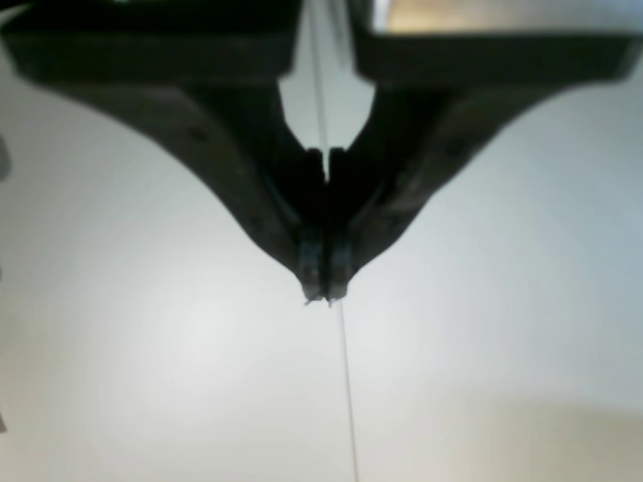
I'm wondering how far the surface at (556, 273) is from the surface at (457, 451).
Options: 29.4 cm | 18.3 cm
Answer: 18.3 cm
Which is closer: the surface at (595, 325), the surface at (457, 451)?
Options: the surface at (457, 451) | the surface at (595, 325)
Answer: the surface at (595, 325)
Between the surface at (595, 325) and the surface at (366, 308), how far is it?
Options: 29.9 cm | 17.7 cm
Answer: 17.7 cm
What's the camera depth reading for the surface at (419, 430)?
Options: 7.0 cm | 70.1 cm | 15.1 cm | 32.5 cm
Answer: 32.5 cm
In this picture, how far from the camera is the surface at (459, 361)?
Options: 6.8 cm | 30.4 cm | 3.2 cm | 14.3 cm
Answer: 30.4 cm
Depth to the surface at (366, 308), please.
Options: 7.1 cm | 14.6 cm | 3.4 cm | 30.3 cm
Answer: 30.3 cm
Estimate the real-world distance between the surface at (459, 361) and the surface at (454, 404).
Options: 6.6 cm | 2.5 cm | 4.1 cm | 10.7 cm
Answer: 4.1 cm
